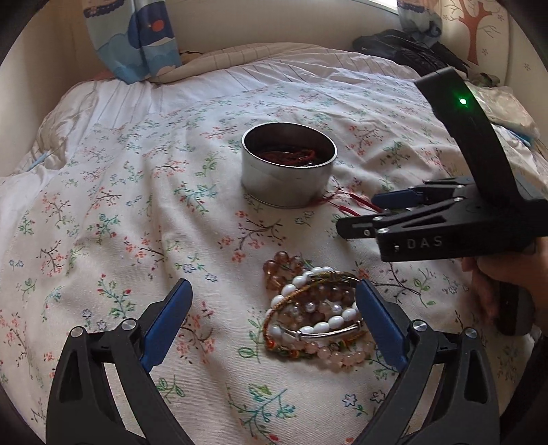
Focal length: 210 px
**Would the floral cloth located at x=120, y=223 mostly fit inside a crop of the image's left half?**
yes

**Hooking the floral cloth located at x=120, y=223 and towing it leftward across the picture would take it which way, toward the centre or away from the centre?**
away from the centre

